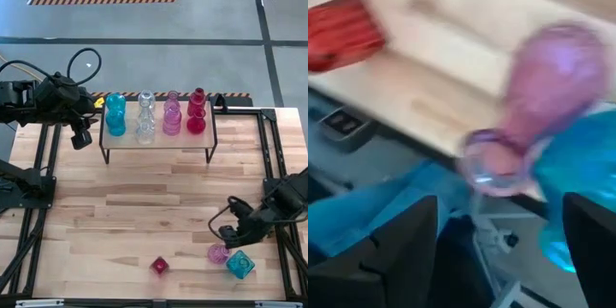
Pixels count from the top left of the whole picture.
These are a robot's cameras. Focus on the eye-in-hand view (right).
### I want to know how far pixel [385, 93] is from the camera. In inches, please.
13.8 inches

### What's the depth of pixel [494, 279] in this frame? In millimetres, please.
1125 millimetres

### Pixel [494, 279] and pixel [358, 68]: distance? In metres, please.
0.980 metres

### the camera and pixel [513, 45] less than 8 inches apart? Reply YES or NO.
NO

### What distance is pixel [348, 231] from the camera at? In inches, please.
32.0 inches

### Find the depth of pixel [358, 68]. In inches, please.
13.8 inches

